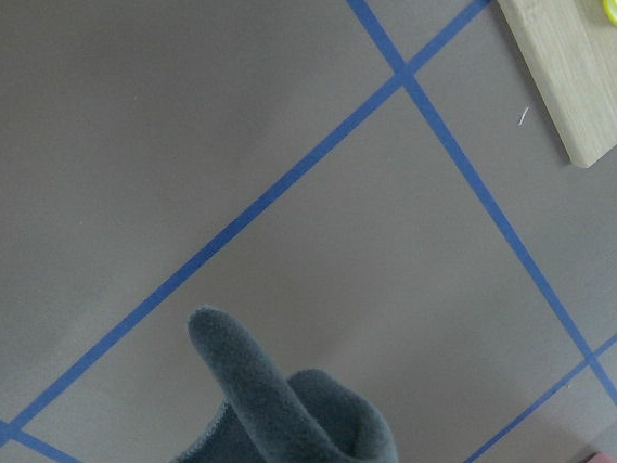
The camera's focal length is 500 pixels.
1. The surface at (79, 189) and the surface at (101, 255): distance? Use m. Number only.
0.049
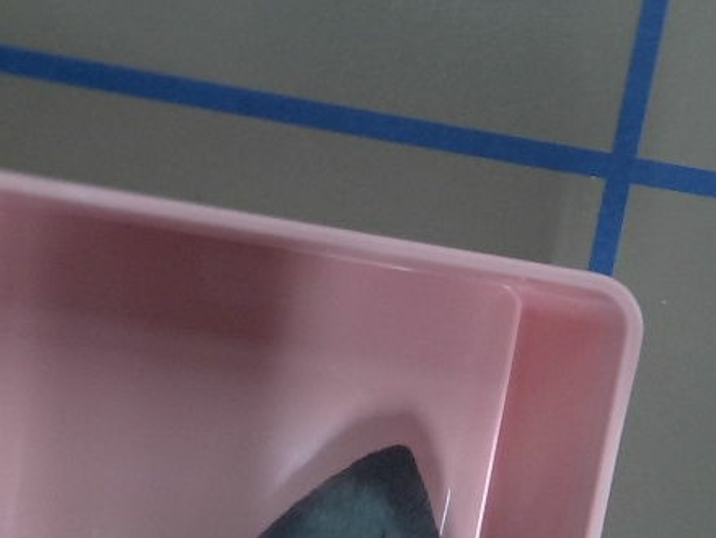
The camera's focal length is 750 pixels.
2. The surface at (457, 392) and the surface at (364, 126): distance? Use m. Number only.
0.112
